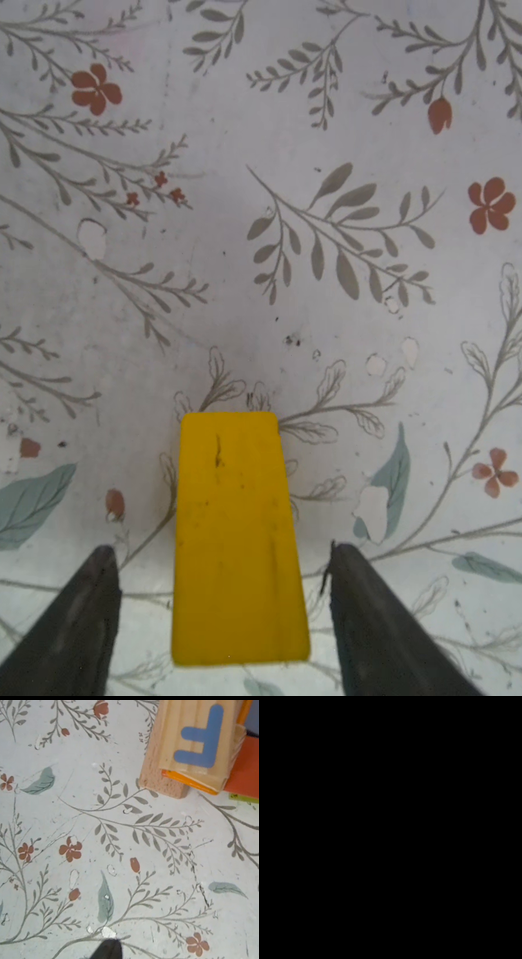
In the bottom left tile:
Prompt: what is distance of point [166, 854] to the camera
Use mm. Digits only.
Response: 202

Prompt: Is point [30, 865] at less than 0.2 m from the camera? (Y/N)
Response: N

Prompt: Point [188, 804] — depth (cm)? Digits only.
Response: 19.3

